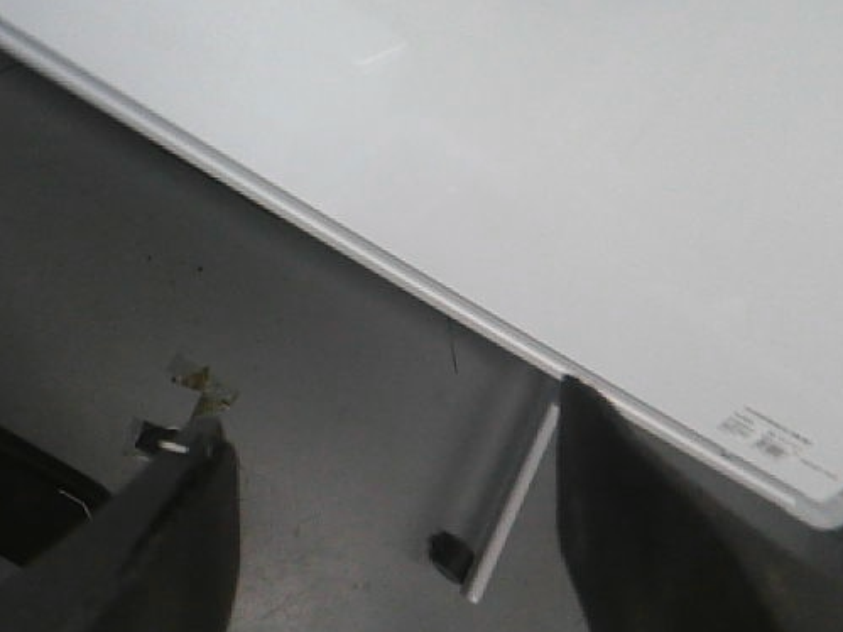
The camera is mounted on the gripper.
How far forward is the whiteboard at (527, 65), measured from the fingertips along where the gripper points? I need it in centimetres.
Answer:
Approximately 29.4 centimetres.
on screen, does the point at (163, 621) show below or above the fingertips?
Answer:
The point at (163, 621) appears below the fingertips in the picture.
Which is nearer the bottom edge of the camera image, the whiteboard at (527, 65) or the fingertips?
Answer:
The fingertips are closer to the bottom edge than the whiteboard at (527, 65).
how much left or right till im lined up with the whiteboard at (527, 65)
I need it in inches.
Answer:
About 2.4 inches to the right.
